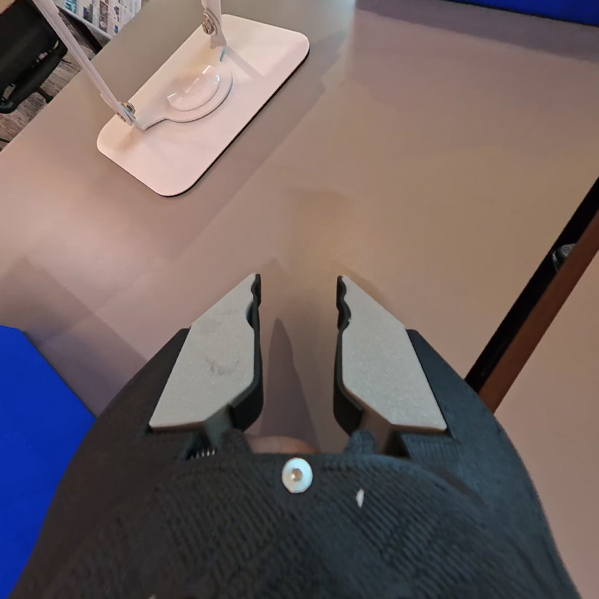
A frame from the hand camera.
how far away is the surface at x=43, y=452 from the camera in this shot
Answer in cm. 14.2
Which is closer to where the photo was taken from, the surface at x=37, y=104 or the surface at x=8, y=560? surface at x=8, y=560
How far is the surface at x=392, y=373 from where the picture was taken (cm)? 7.6
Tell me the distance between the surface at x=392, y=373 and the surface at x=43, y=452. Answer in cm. 19.4
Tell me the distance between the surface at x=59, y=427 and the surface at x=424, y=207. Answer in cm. 29.0
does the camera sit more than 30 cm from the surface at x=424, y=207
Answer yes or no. No.
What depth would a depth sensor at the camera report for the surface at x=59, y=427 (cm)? 16.4
